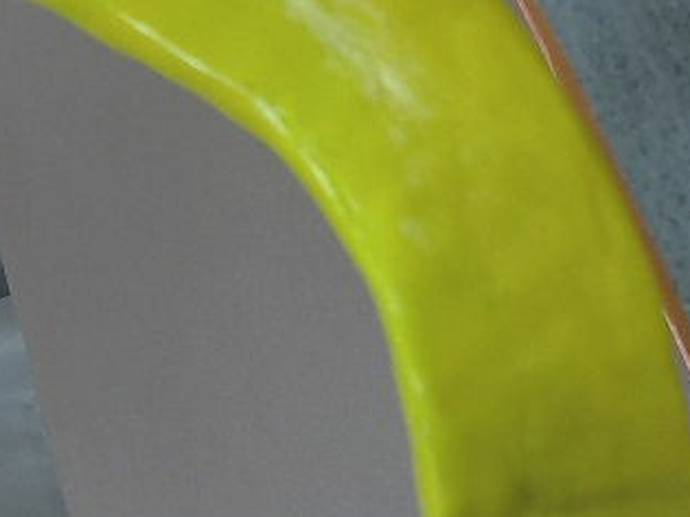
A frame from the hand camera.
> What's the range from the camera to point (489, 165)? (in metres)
0.112 m
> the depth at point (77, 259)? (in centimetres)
50.6 cm
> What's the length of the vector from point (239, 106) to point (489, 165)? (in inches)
1.2 in
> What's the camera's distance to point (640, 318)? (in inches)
4.3 in
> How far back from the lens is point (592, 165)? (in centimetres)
11.5 cm
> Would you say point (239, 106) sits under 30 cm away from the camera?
Yes
